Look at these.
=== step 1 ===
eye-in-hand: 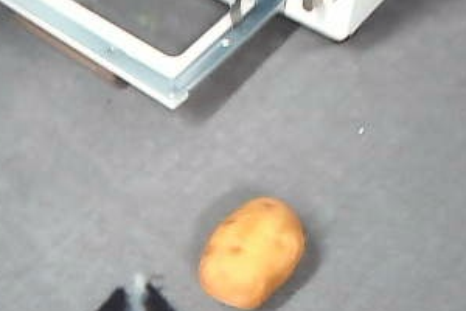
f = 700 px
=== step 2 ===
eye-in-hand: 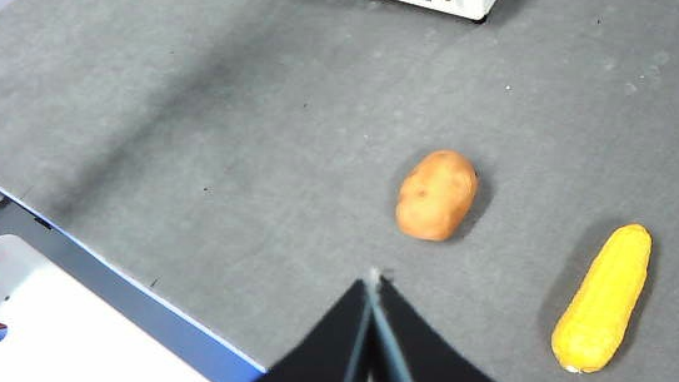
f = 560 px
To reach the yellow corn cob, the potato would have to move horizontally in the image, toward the right.
